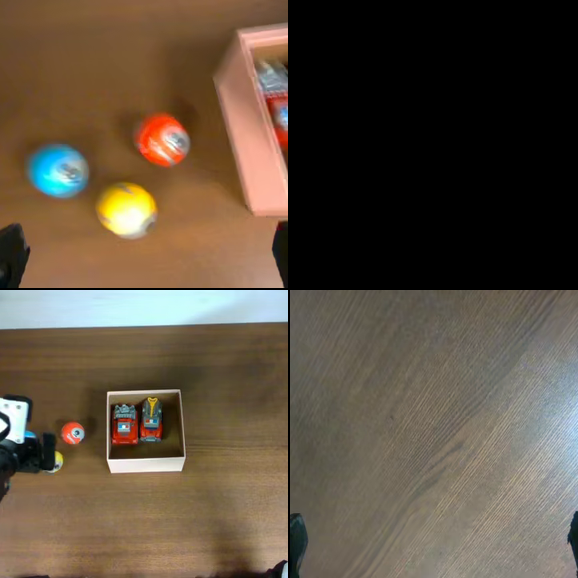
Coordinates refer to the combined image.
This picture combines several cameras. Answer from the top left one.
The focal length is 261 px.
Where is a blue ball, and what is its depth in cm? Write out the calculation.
Position in the image: (57, 169)
Opposite edges: (27, 171), (88, 171)
Span in the image = 88 - 27 = 61 px
Physical span ≈ 6.6 cm
Depth = focal length · physical span / span in the image = 261 · 6.6 / 61 = 28.2 cm
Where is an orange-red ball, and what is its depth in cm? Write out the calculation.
Position in the image: (161, 139)
Opposite edges: (143, 120), (182, 160)
Span in the image = √((182 - 143)² + (160 - 120)²) = 56 px
Physical span ≈ 6.6 cm
Depth = focal length · physical span / span in the image = 261 · 6.6 / 56 = 30.8 cm
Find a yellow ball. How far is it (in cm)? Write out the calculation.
Position in the image: (126, 209)
Opposite edges: (103, 191), (149, 227)
Span in the image = √((149 - 103)² + (227 - 191)²) = 58 px
Physical span ≈ 6.4 cm
Depth = focal length · physical span / span in the image = 261 · 6.4 / 58 = 28.8 cm
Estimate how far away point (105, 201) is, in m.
0.282
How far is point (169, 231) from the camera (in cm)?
31.8
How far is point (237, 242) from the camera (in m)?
0.317
